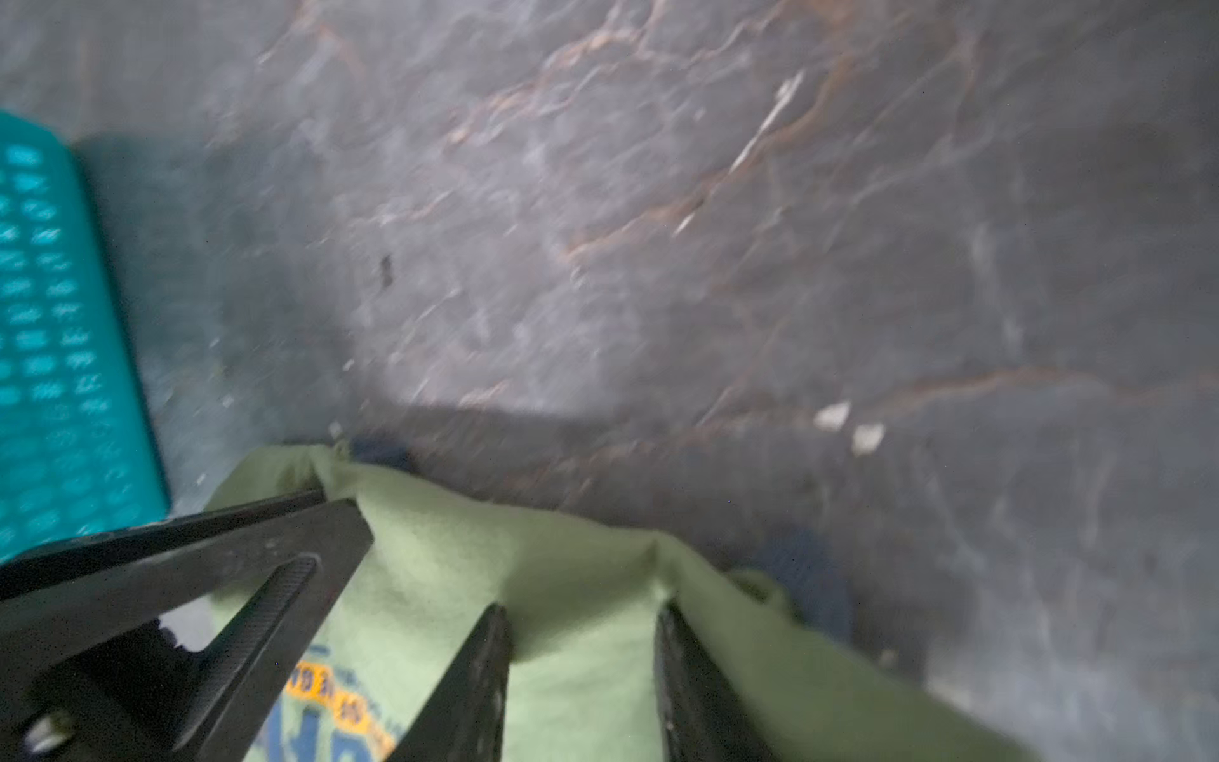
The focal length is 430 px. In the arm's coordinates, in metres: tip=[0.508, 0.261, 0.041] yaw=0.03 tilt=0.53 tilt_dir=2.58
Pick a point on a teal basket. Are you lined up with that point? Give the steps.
Teal basket: pixel (82, 482)
Where the gripper would land: (588, 612)
Gap right in the picture ≈ -0.250 m
Gap up in the picture ≈ -0.011 m, ignoring height (the point only appears above the landing spot because of the viewpoint)
Picture right, in the arm's axes = (cos(yaw), sin(yaw)) = (cos(0.03), sin(0.03)) = (1.000, 0.030)
Picture up, in the arm's axes = (-sin(yaw), cos(yaw)) = (-0.030, 1.000)
Move = gap right × picture right + gap up × picture up = -0.250 × (1.000, 0.030) + (-0.011) × (-0.030, 1.000) = (-0.250, -0.018) m
Goal = tip + move = (0.508, 0.261) + (-0.250, -0.018) = (0.258, 0.243) m
Distance to move = √((-0.250)² + (-0.018)²) = 0.251 m
Lined up (within 0.02 m)? 0.251 ≥ 0.02, so no
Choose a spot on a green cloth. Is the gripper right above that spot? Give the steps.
Green cloth: pixel (408, 585)
Where the gripper would land: (588, 612)
Gap right in the picture ≈ -0.059 m
Gap up in the picture ≈ -0.012 m, ignoring height (the point only appears above the landing spot because of the viewpoint)
Picture right, in the arm's axes = (cos(yaw), sin(yaw)) = (cos(0.03), sin(0.03)) = (1.000, 0.030)
Picture up, in the arm's axes = (-sin(yaw), cos(yaw)) = (-0.030, 1.000)
Move = gap right × picture right + gap up × picture up = -0.059 × (1.000, 0.030) + (-0.012) × (-0.030, 1.000) = (-0.059, -0.014) m
Goal = tip + move = (0.508, 0.261) + (-0.059, -0.014) = (0.449, 0.247) m
Distance to move = √((-0.059)² + (-0.014)²) = 0.061 m
Lined up (within 0.02 m)? 0.061 ≥ 0.02, so no
